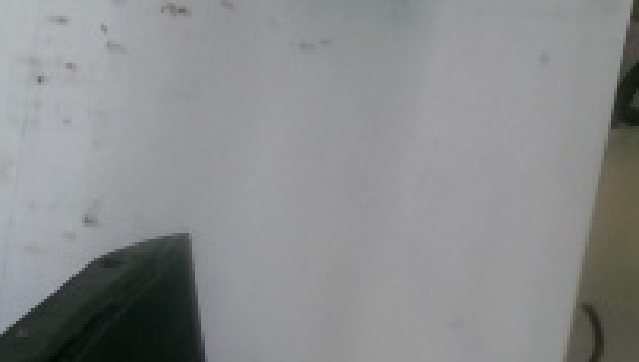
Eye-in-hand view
Prompt: At what distance from the camera does point column 395, row 99 appear? No need to be exact.
Response: 35 centimetres

Prompt: distance camera point column 73, row 114
No need to be exact.
Response: 37 centimetres

Prompt: Is point column 549, row 203 more than 20 centimetres from where the picture was taken?
Response: yes

Prompt: Depth-wise, which is further back, point column 209, row 36 or point column 89, row 328?
Response: point column 209, row 36

Prompt: Say the depth of point column 350, row 152. No need to be exact.
Response: 36 centimetres

Prompt: Not the pixel distance, the real one: how far is point column 89, row 328 from point column 549, row 203? No need to be exact.
Response: 30 centimetres

